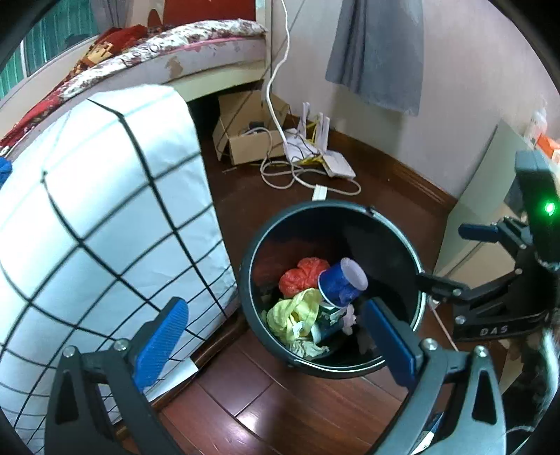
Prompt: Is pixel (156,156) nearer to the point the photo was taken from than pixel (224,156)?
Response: Yes

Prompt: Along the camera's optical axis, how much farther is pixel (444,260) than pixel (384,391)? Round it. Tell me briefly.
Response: The difference in camera distance, pixel (444,260) minus pixel (384,391), is 11cm.

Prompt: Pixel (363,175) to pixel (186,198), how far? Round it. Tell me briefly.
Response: Pixel (186,198) lies at a distance from pixel (363,175) of about 75cm.

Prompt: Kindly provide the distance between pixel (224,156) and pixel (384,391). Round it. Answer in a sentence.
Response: In the real scene, pixel (224,156) and pixel (384,391) are separated by 91cm, point to point.

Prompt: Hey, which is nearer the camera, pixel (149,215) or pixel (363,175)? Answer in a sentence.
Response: Looking at pixel (149,215) and pixel (363,175), what sits nearer the lens is pixel (149,215).

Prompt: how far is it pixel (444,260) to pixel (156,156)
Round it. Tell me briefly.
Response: The real-world distance between pixel (444,260) and pixel (156,156) is approximately 63cm.

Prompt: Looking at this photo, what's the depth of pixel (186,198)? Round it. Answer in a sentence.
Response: Seen from the camera, pixel (186,198) lies at a depth of 11cm.

